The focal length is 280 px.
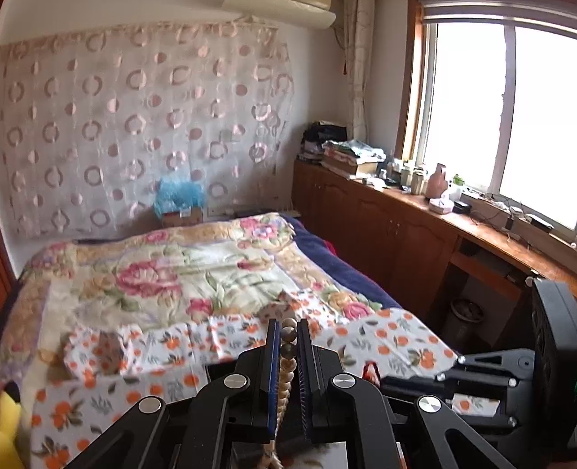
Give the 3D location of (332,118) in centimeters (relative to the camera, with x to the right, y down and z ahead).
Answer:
(39.2, -104.0, 229.5)

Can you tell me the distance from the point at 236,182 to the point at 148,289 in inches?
52.91

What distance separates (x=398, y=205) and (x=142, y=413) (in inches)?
62.46

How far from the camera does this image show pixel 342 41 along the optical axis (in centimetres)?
195.0

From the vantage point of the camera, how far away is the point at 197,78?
165.9cm

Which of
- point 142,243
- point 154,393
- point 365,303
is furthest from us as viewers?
point 142,243

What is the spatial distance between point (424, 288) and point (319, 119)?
5.355 ft

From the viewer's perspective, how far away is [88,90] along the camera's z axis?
1.290m

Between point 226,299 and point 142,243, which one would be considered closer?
point 226,299

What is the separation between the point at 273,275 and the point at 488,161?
59.78 inches

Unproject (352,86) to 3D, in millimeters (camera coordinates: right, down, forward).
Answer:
(496, -1166, 1911)

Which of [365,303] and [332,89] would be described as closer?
[365,303]

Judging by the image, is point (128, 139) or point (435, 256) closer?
point (435, 256)

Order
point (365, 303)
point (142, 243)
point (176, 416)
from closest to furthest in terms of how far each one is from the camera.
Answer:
point (176, 416) < point (365, 303) < point (142, 243)

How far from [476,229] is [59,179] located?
2.572 m

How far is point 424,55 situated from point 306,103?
105.5 cm

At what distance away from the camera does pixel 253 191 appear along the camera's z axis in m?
2.213

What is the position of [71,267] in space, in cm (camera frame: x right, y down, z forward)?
(-96.0, 12.1, 93.8)

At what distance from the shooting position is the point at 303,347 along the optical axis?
0.099m

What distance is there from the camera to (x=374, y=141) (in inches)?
80.31

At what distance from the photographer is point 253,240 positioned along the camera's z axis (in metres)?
1.366

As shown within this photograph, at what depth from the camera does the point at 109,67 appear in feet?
4.263

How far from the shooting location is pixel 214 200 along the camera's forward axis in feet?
6.865
